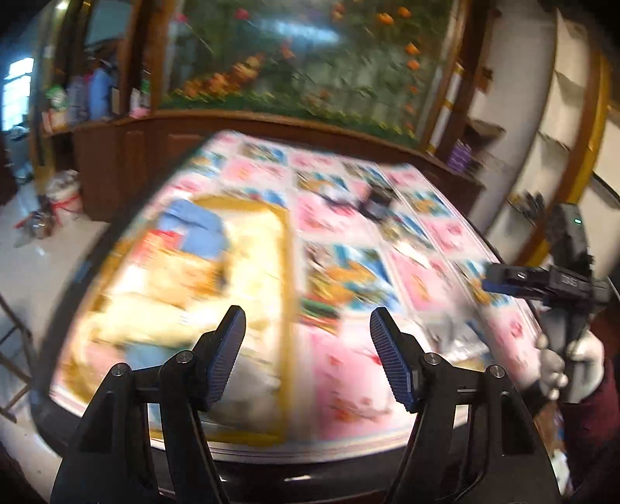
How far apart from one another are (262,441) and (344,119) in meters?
1.57

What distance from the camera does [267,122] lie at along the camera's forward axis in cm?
122.5

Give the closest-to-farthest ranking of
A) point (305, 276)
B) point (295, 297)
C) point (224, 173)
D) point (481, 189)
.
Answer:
1. point (295, 297)
2. point (305, 276)
3. point (224, 173)
4. point (481, 189)

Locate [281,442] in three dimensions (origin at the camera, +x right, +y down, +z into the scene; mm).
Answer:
(-21, 155, 150)

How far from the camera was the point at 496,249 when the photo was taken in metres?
1.25

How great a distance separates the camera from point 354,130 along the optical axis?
135.3 cm

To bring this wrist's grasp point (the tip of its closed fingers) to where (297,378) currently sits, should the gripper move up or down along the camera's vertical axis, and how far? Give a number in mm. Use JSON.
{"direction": "down", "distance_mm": 81}

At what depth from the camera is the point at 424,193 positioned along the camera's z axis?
640 millimetres

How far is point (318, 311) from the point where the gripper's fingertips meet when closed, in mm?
140

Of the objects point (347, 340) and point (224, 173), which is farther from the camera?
point (224, 173)

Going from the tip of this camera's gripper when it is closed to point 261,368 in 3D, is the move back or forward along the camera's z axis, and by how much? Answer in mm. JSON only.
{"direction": "forward", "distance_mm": 40}

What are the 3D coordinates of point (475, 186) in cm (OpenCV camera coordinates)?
(129.1, -51.6, 144.5)

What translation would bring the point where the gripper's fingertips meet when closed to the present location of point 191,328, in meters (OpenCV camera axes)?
(-0.092, 0.025, 0.037)

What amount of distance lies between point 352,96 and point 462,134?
865 millimetres

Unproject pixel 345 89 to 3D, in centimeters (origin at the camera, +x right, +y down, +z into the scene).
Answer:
(24.0, -101.7, 121.4)

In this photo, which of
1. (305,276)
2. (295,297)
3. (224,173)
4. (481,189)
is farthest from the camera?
(481,189)

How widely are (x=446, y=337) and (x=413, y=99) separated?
1613 millimetres

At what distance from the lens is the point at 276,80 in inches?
44.27

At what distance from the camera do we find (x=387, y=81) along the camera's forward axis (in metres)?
1.18

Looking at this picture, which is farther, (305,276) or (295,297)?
(305,276)

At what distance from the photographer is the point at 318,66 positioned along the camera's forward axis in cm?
109.6

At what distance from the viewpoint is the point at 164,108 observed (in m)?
1.08

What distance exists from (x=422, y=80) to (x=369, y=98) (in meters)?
0.43

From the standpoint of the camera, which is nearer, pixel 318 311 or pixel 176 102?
pixel 318 311

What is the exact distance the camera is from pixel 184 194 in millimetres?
377

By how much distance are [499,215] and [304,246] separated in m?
1.48

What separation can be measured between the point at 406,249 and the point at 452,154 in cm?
147.5
